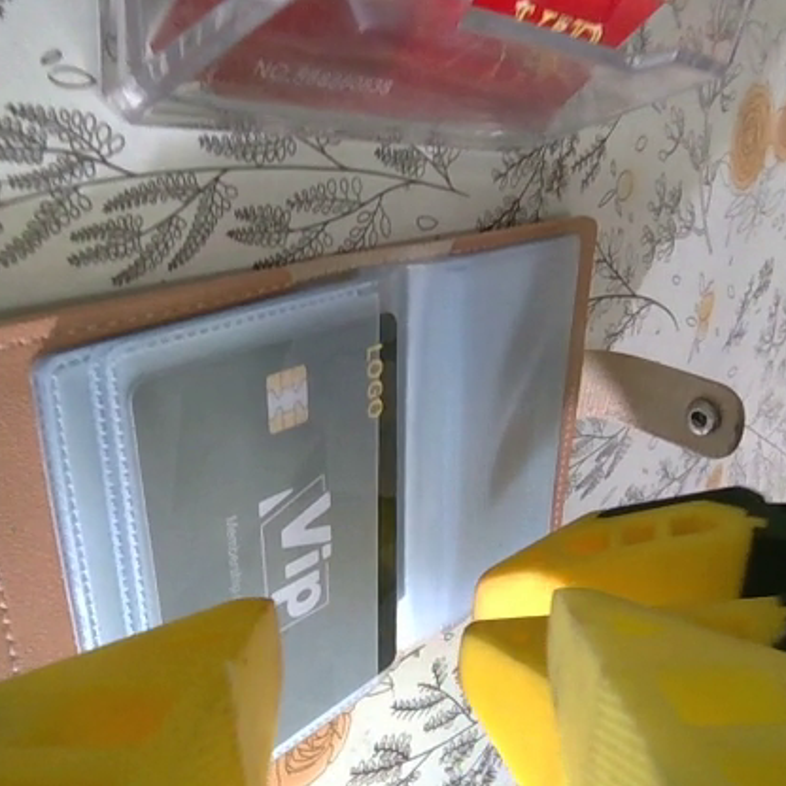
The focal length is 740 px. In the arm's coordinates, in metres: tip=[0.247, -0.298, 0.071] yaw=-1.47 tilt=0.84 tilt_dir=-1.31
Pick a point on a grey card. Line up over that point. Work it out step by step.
Grey card: pixel (263, 492)
Spot straight below the gripper: (214, 509)
Error right in the image ≈ 0.010 m
Error up in the image ≈ -0.001 m
Image right, in the arm's axes = (cos(yaw), sin(yaw)) = (cos(-1.47), sin(-1.47)) = (0.101, -0.995)
Image up, in the arm's axes = (-sin(yaw), cos(yaw)) = (0.995, 0.101)
Move = error right × image right + error up × image up = 0.010 × (0.101, -0.995) + (-0.001) × (0.995, 0.101) = (0.000, -0.010) m
Goal = tip + move = (0.247, -0.298) + (0.000, -0.010) = (0.247, -0.308) m
Distance to move = √(0.000² + (-0.010)²) = 0.010 m
Lined up before moving (within 0.02 m)? 0.010 < 0.02, so yes
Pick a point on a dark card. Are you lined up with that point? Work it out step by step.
Dark card: pixel (388, 473)
Spot straight below the gripper: (214, 509)
Error right in the image ≈ 0.041 m
Error up in the image ≈ -0.010 m, ignoring height (the point only appears above the landing spot because of the viewpoint)
Image right, in the arm's axes = (cos(yaw), sin(yaw)) = (cos(-1.47), sin(-1.47)) = (0.101, -0.995)
Image up, in the arm's axes = (-sin(yaw), cos(yaw)) = (0.995, 0.101)
Move = error right × image right + error up × image up = 0.041 × (0.101, -0.995) + (-0.010) × (0.995, 0.101) = (-0.006, -0.042) m
Goal = tip + move = (0.247, -0.298) + (-0.006, -0.042) = (0.241, -0.340) m
Distance to move = √((-0.006)² + (-0.042)²) = 0.042 m
Lined up (within 0.02 m)? 0.042 ≥ 0.02, so no
